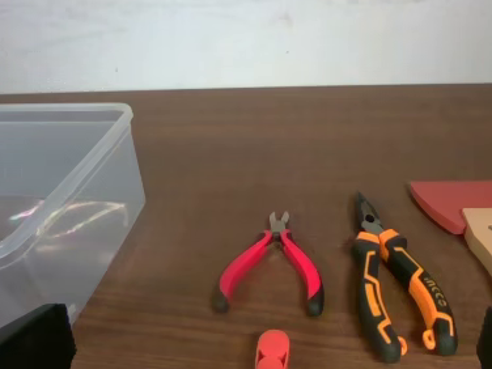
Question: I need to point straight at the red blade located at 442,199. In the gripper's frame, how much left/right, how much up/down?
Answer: It's 5.8 inches right and 4.1 inches down.

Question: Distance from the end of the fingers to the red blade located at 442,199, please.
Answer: The red blade located at 442,199 is 12.2 inches away.

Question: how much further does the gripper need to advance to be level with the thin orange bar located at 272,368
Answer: I'd say 3.9 inches.

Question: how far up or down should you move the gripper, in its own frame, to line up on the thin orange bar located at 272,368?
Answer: The gripper should go 5.1 inches down.

